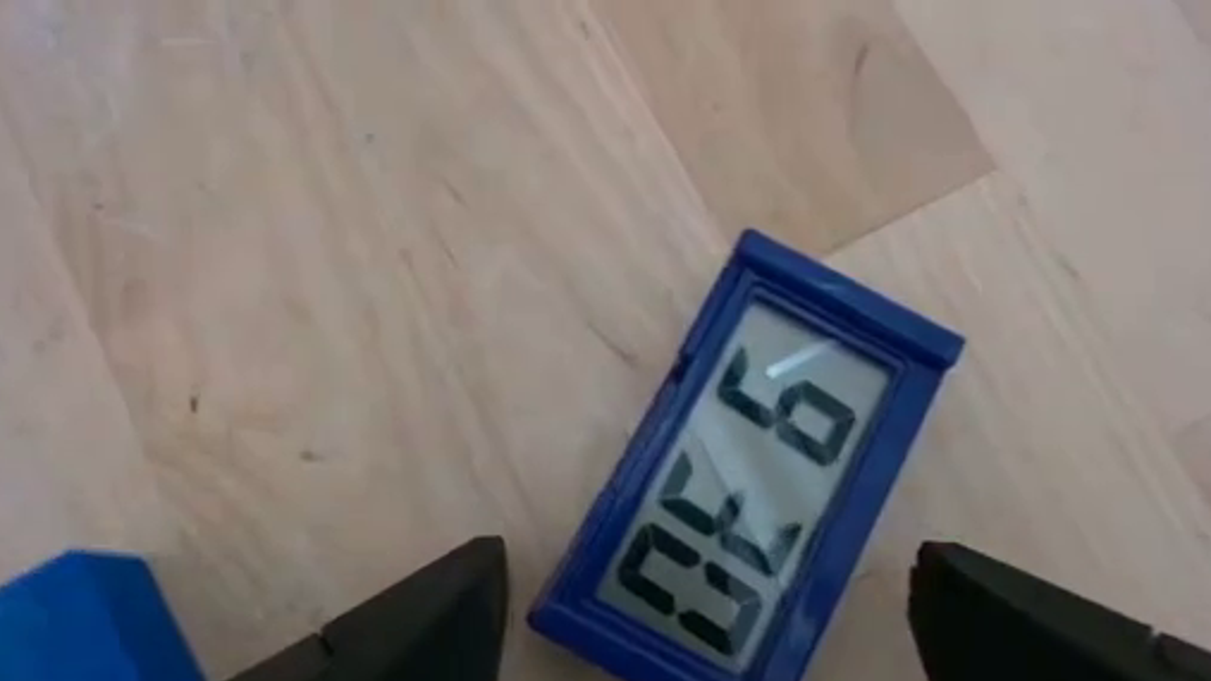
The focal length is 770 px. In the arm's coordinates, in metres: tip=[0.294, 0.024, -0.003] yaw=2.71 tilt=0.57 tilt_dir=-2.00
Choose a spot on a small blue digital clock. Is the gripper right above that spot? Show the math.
Small blue digital clock: pixel (758, 517)
Where the gripper would land: (704, 564)
Gap right in the picture ≈ 0.006 m
Gap up in the picture ≈ 0.006 m
Picture right, in the arm's axes = (cos(yaw), sin(yaw)) = (cos(2.71), sin(2.71)) = (-0.908, 0.418)
Picture up, in the arm's axes = (-sin(yaw), cos(yaw)) = (-0.418, -0.908)
Move = gap right * picture right + gap up * picture up = 0.006 * (-0.908, 0.418) + 0.006 * (-0.418, -0.908) = (-0.008, -0.003) m
Target = tip + move = (0.294, 0.024) + (-0.008, -0.003) = (0.286, 0.021) m
Length of the move = sqrt((-0.008)^2 + (-0.003)^2) = 0.009 m
Lined up (within 0.02 m)? 0.009 < 0.02, so yes
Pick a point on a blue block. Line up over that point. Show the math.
Blue block: pixel (27, 646)
Where the gripper would land: (704, 564)
Gap right in the picture ≈ -0.084 m
Gap up in the picture ≈ -0.011 m
Picture right, in the arm's axes = (cos(yaw), sin(yaw)) = (cos(2.71), sin(2.71)) = (-0.908, 0.418)
Picture up, in the arm's axes = (-sin(yaw), cos(yaw)) = (-0.418, -0.908)
Move = gap right * picture right + gap up * picture up = -0.084 * (-0.908, 0.418) + (-0.011) * (-0.418, -0.908) = (0.081, -0.025) m
Target = tip + move = (0.294, 0.024) + (0.081, -0.025) = (0.375, -0.001) m
Length of the move = sqrt(0.081^2 + (-0.025)^2) = 0.085 m
Lined up already (within 0.02 m)? 0.085 >= 0.02, so no
